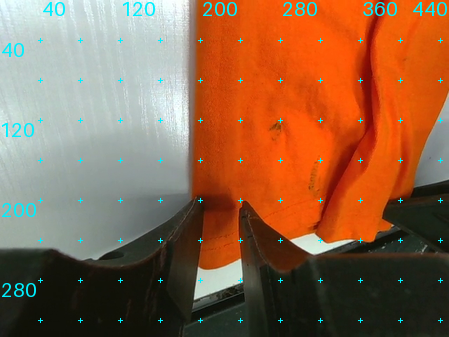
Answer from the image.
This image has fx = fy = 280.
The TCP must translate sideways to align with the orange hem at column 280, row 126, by 0.036 m right.
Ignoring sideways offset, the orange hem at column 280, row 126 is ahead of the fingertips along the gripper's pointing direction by 0.035 m.
